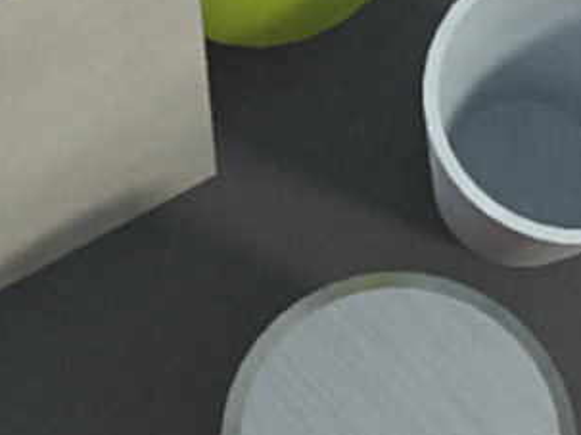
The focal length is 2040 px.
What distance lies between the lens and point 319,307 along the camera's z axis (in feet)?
1.400

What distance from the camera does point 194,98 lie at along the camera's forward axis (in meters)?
0.454

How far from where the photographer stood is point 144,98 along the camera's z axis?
431 millimetres

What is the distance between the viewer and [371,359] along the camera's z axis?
1.393 ft
